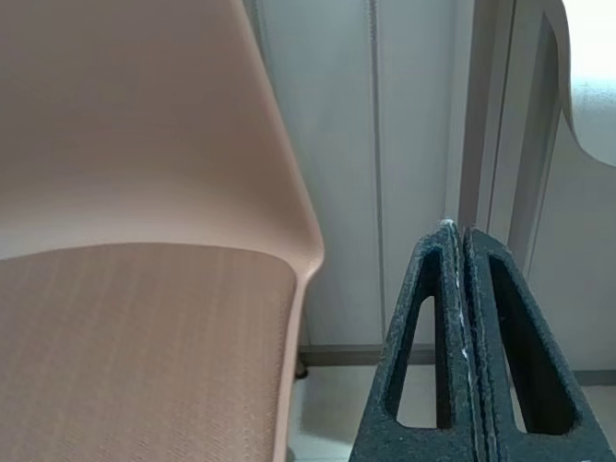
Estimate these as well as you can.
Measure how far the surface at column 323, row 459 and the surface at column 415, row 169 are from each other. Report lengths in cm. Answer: They're about 48.8 cm apart.
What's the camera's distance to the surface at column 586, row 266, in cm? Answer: The camera is 72.3 cm from the surface at column 586, row 266.
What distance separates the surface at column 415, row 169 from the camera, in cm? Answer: Around 75.4 cm.
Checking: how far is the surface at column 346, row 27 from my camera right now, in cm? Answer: Close to 63.6 cm.
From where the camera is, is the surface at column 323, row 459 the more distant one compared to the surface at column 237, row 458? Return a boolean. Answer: True
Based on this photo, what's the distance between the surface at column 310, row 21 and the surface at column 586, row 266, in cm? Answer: Estimated: 44.6 cm.
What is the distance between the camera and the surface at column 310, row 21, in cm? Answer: The surface at column 310, row 21 sits about 63.8 cm away.
